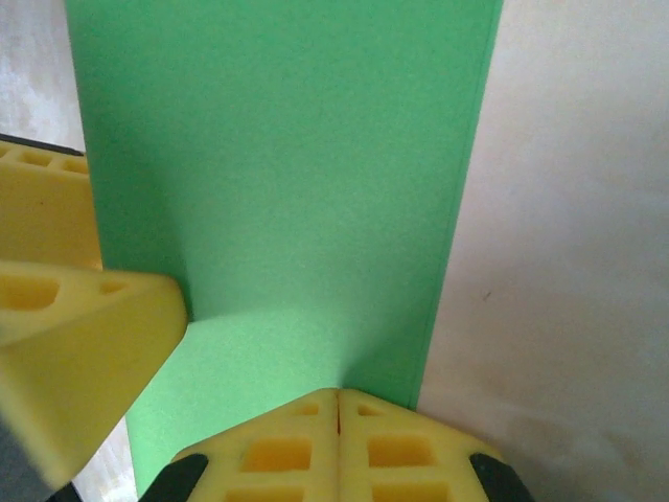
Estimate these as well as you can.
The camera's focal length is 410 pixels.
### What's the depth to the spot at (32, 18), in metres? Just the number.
0.189

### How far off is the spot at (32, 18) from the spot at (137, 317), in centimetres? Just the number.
19.0

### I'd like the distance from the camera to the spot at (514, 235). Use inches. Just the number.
2.4

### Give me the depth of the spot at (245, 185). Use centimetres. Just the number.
8.8

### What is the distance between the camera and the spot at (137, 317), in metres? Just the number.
0.083

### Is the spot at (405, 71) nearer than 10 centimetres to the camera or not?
Yes.

